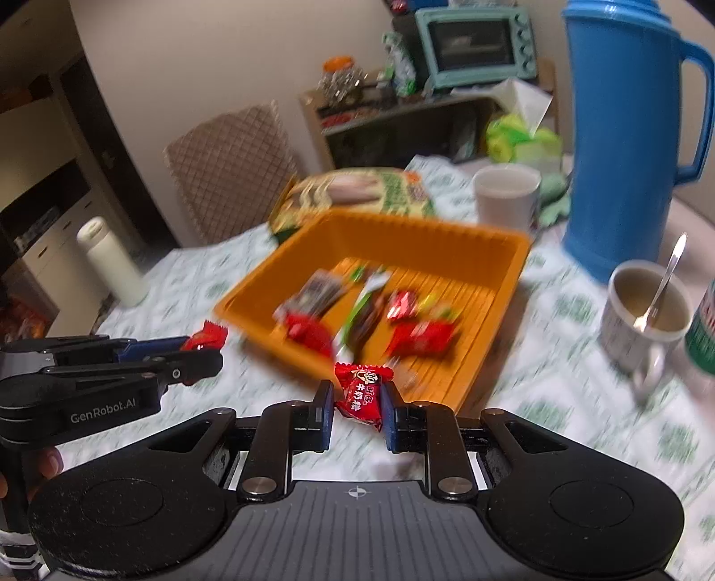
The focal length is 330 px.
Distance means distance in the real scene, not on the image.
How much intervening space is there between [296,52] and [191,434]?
54.17 inches

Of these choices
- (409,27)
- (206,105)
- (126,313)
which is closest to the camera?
(126,313)

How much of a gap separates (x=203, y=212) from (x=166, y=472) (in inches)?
47.77

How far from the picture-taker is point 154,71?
34.76 inches

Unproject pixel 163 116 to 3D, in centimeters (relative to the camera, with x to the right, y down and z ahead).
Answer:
(-76.8, -76.7, 101.1)

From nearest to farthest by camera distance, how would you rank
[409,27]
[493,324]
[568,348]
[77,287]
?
[493,324]
[568,348]
[409,27]
[77,287]

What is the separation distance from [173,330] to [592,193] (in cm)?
57.0

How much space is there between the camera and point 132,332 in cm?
48.3

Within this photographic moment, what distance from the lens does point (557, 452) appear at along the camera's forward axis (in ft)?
0.201

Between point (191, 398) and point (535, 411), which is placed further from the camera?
point (191, 398)

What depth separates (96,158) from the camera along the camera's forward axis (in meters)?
2.177

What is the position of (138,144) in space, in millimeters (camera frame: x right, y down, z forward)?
(-901, -678, 1046)

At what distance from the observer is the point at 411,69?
0.962 m

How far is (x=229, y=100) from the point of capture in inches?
41.54

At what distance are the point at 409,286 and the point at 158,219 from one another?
10.240ft

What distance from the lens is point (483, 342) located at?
0.224 metres

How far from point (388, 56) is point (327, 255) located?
1114 millimetres

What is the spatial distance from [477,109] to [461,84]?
10.5 centimetres

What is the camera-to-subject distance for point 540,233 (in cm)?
38.1

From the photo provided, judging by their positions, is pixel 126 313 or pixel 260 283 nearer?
pixel 260 283

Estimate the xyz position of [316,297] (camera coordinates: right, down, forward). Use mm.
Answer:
(-45, -12, 376)

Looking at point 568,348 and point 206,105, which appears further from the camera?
point 206,105

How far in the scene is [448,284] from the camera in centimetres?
36.5
